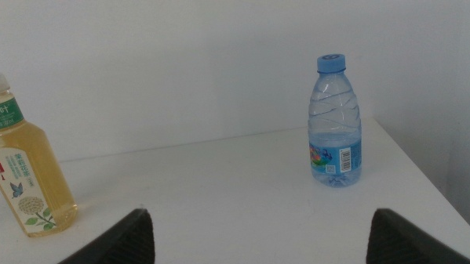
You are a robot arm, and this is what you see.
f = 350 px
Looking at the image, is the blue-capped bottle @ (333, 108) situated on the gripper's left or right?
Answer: Right.
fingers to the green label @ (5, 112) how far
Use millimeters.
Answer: I'd put it at 397 millimeters.
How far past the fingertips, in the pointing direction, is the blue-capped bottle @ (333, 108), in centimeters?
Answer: 29.5 centimeters along the approach axis.
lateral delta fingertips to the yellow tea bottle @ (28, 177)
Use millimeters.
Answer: 263 millimeters left, roughly.
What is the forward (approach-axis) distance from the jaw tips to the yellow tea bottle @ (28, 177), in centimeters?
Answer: 28.3 centimeters or so.
